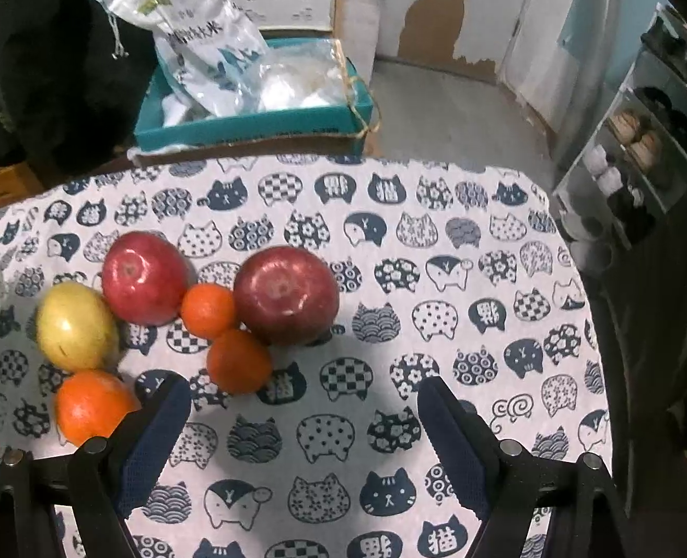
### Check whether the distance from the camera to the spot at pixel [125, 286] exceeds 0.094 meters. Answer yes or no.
yes

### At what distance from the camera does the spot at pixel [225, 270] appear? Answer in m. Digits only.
0.259

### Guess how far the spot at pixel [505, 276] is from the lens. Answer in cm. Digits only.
27.9

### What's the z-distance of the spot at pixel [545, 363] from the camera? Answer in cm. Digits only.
23.9

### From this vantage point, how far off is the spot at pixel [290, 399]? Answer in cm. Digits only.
21.5

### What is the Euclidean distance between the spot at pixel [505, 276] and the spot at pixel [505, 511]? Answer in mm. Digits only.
262

